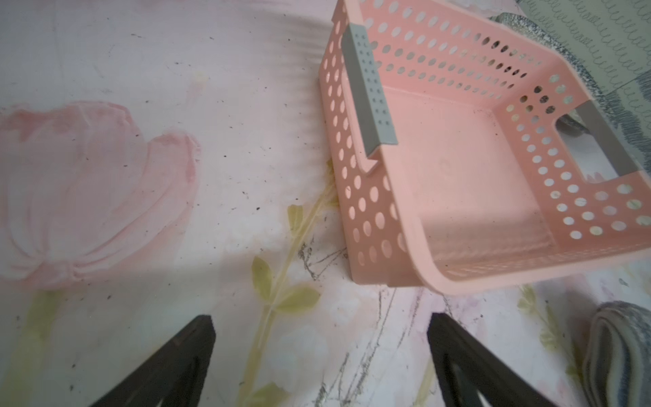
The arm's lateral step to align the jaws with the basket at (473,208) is 0.157 m right.
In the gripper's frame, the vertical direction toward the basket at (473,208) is down.
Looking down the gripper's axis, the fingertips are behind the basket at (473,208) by 0.143 m.
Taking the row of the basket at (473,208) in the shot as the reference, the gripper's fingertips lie below it.
